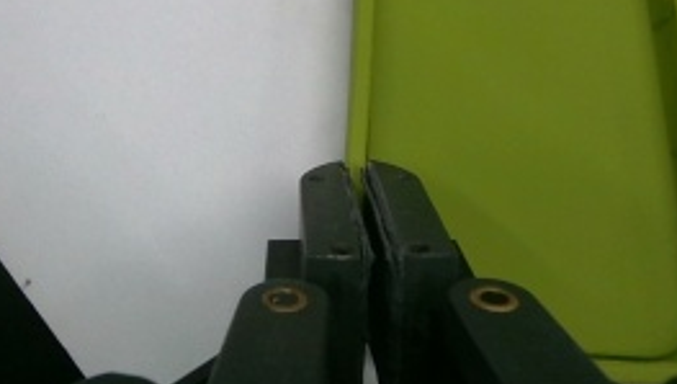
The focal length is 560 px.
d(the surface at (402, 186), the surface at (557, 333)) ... 0.03 metres
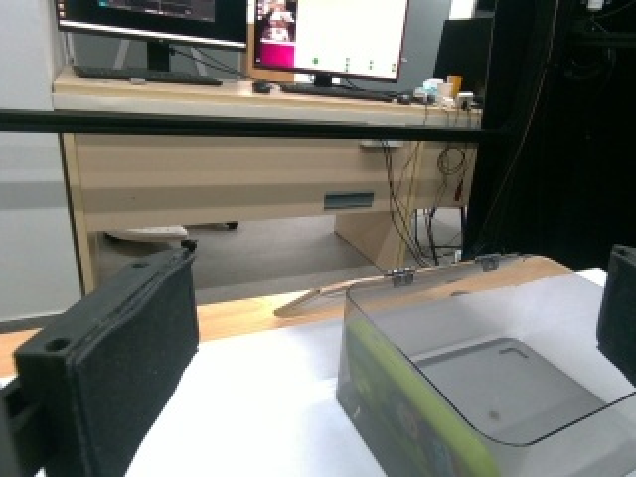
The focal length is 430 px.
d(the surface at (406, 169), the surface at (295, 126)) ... 0.68 metres
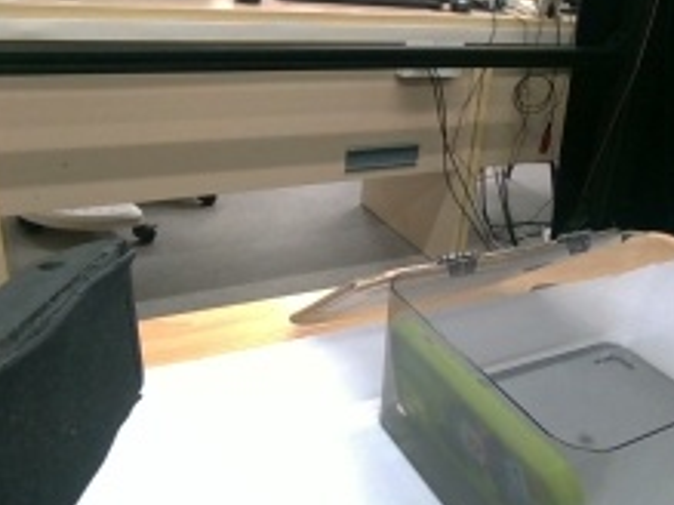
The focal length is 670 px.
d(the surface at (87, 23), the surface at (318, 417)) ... 1.10 metres
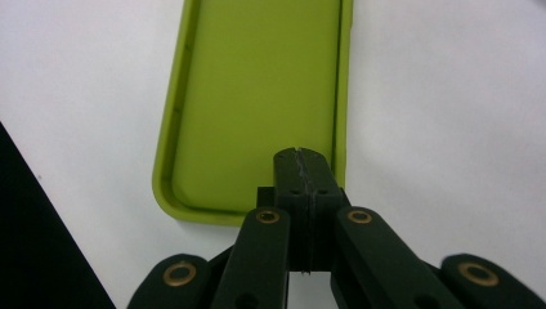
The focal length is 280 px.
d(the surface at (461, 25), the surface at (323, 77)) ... 0.07 metres
